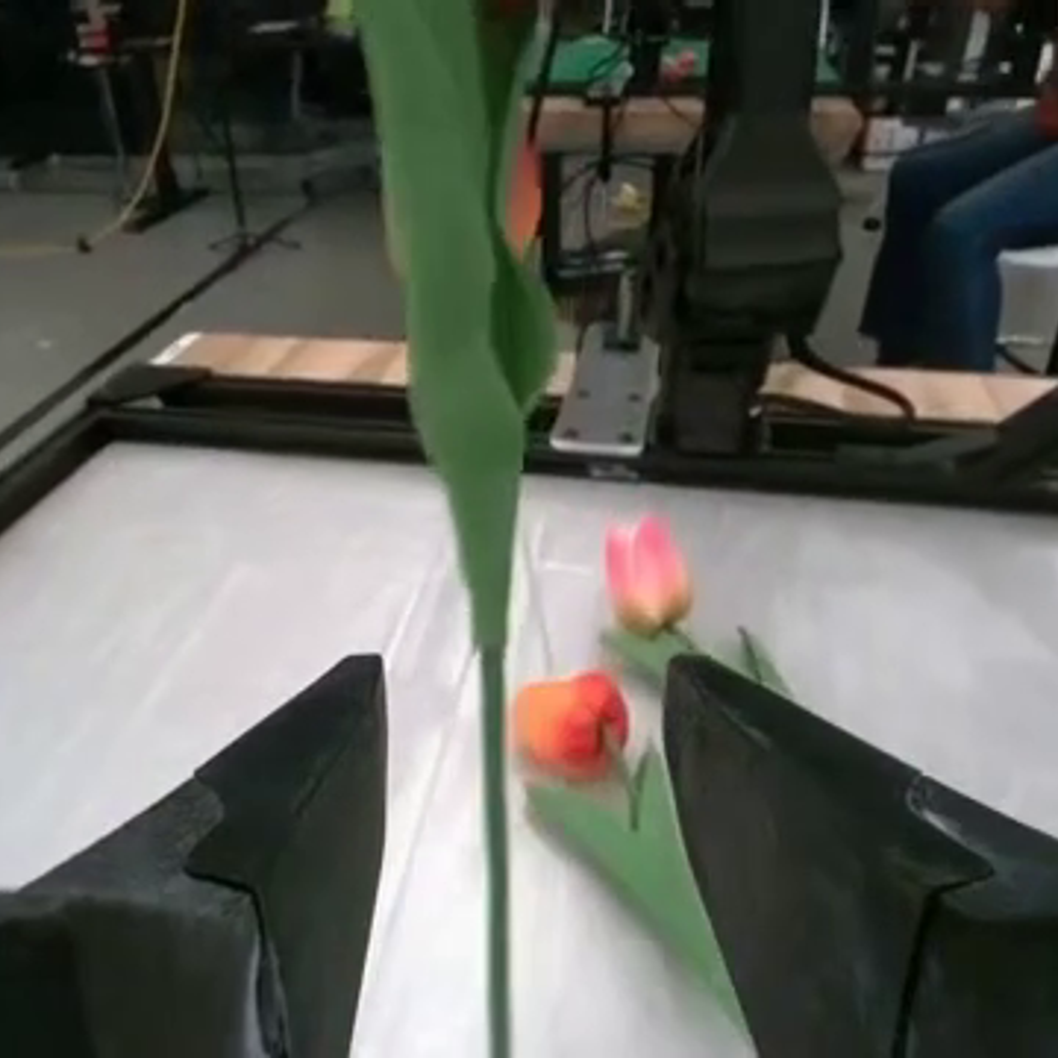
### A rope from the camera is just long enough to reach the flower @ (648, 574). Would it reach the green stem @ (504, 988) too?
yes

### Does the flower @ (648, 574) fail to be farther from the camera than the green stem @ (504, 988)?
no

